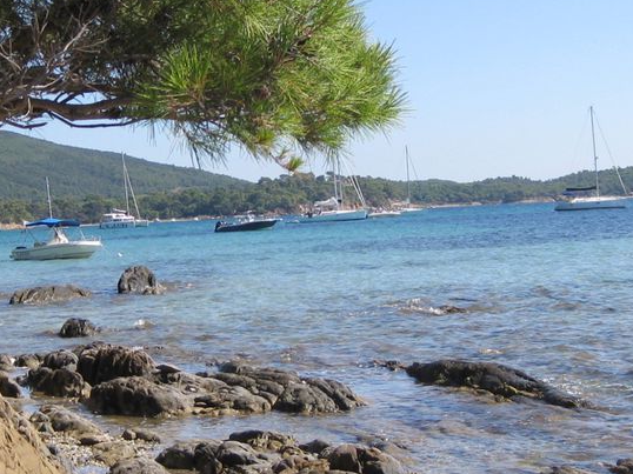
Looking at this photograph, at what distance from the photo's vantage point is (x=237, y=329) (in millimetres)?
24547

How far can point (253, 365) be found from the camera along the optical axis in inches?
714

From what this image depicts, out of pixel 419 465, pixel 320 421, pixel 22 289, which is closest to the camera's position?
pixel 419 465

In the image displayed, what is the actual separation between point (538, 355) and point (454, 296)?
38.0 feet

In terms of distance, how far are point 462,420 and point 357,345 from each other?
783 cm

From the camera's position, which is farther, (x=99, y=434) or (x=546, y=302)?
(x=546, y=302)

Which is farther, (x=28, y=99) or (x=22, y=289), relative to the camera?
(x=22, y=289)

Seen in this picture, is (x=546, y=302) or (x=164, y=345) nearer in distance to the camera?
(x=164, y=345)

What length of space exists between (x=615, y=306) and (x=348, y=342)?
328 inches

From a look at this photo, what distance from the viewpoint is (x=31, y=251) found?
57.5 meters

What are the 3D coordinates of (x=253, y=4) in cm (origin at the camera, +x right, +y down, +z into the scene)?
(-30, -111, 495)

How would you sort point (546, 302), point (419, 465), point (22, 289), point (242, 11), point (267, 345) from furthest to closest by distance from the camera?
point (22, 289) → point (546, 302) → point (267, 345) → point (419, 465) → point (242, 11)

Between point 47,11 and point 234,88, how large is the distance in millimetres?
1112

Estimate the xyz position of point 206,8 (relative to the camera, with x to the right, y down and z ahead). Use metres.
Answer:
(-0.54, -1.11, 5.06)

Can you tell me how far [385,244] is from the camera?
2723 inches

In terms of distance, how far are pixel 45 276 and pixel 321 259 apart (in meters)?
14.2

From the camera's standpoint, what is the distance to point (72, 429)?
1158 centimetres

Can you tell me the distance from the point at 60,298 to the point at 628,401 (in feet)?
77.5

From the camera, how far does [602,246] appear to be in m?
54.6

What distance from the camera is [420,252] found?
56378mm

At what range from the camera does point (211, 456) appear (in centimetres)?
1007

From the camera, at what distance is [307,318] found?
26460mm

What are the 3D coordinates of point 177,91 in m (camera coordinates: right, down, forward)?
(-0.65, -0.68, 4.82)
